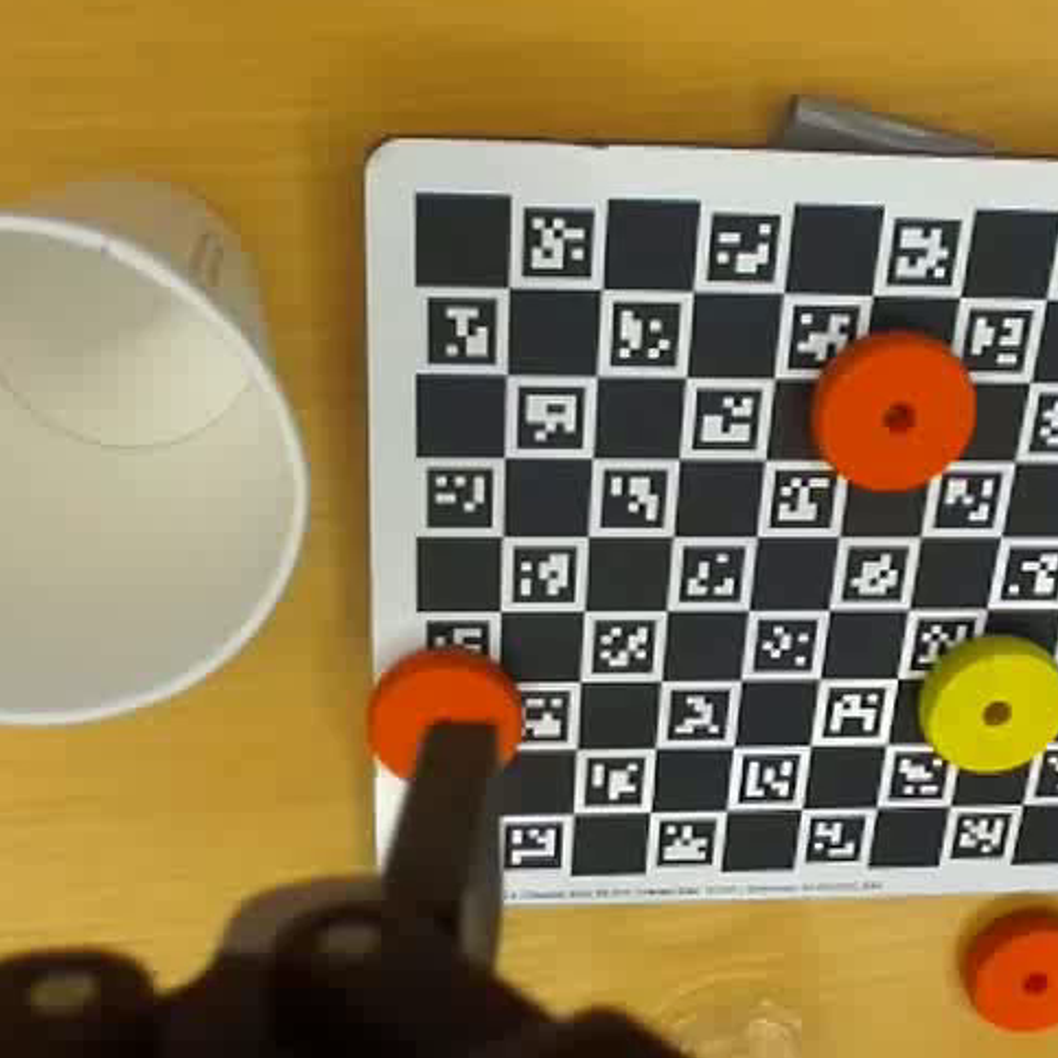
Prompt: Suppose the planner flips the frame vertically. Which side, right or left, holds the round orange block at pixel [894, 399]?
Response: right

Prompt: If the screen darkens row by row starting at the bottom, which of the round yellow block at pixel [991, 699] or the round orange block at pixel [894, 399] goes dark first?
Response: the round yellow block

